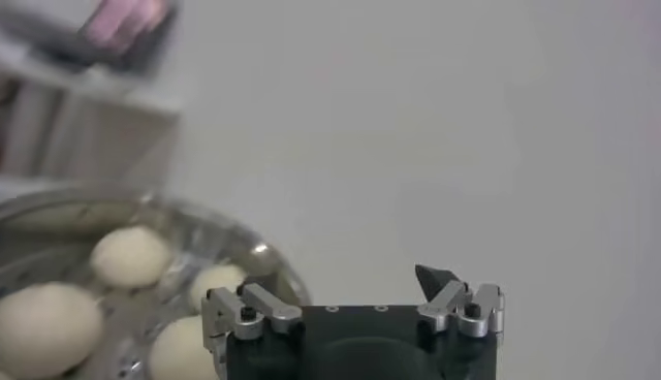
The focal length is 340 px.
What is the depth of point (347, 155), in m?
0.625
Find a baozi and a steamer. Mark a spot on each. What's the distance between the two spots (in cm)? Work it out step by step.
Baozi: pixel (129, 256), depth ≈ 36.9 cm
Steamer: pixel (240, 243), depth ≈ 44.4 cm
Difference in the image plane ≈ 10.1 cm
Depth difference = 44.4 - 36.9 = 7.5 cm
Straight-line distance = sqrt(difference in the image plane^2 + depth difference^2) = sqrt(10.1^2 + 7.5^2) = 12.6 cm
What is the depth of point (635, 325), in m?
0.384
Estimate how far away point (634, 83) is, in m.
0.406
